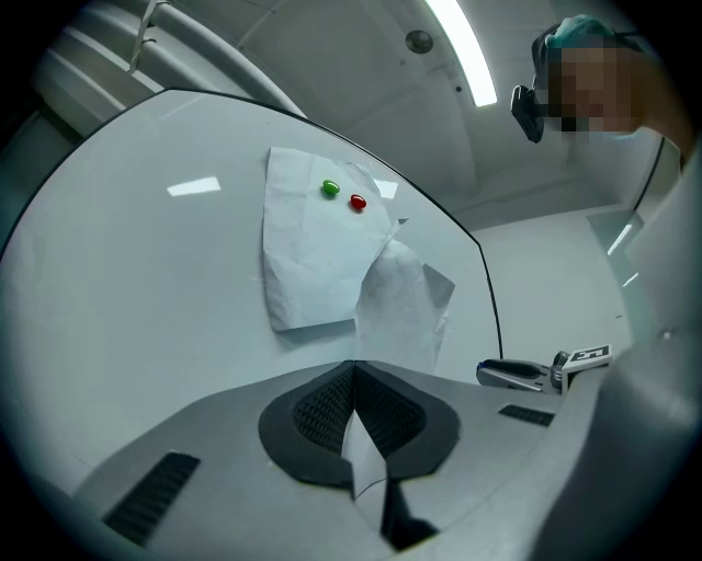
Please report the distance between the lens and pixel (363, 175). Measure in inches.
11.8 inches.
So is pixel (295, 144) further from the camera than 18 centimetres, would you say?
Yes.
